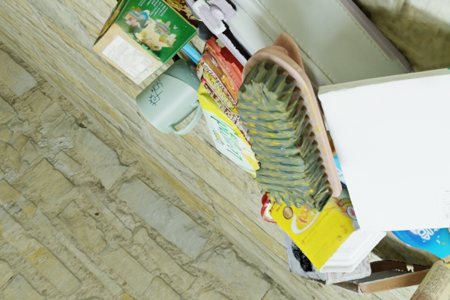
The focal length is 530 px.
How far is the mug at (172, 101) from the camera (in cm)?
87.5
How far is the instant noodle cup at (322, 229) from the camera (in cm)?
67.4
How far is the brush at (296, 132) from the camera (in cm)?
43.3
